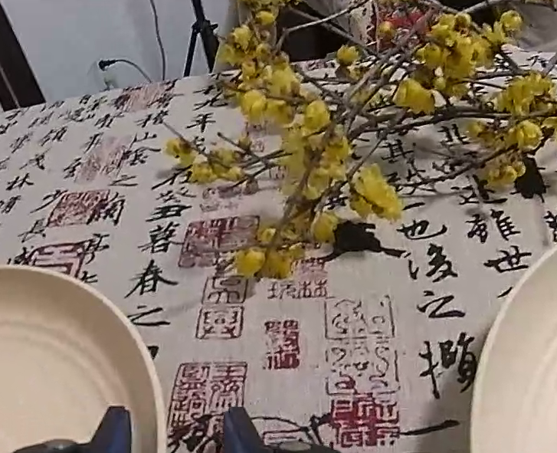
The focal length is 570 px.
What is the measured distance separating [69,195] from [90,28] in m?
1.201

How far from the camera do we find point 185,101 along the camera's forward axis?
399 millimetres

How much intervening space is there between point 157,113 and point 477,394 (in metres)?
0.309

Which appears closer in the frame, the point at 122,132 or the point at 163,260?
the point at 163,260

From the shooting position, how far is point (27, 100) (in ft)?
3.048

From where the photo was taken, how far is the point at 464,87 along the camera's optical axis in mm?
276

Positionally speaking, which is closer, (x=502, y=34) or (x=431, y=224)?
(x=431, y=224)

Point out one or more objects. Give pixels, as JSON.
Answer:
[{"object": "yellow-flowered branch", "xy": [367, 139]}]

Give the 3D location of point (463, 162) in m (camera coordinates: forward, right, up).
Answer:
(0.290, 0.098, 0.035)

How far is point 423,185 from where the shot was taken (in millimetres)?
278

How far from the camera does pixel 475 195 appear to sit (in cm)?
26.7

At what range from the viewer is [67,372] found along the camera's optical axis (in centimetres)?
19.7

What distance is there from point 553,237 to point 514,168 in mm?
36

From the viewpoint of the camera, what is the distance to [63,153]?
366 millimetres

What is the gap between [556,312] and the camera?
7.01 inches

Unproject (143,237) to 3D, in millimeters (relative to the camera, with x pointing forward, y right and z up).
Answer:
(273, -66, -5)

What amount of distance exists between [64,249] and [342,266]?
14.0 centimetres

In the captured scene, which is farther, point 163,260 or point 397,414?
point 163,260
